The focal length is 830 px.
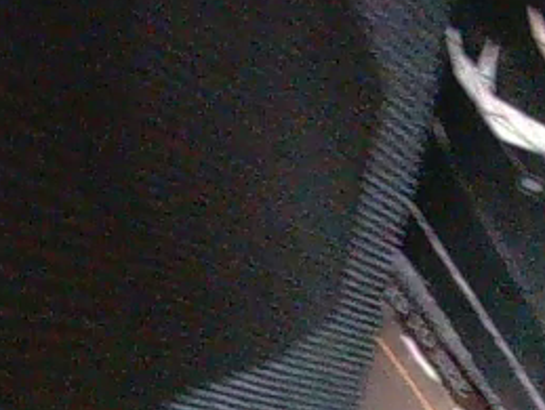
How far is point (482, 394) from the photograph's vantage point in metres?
0.172

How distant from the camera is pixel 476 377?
0.171 meters

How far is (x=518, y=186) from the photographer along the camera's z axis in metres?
0.140

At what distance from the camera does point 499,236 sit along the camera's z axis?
14.5 centimetres

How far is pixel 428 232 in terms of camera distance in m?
0.153

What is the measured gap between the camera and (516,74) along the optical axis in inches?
5.22
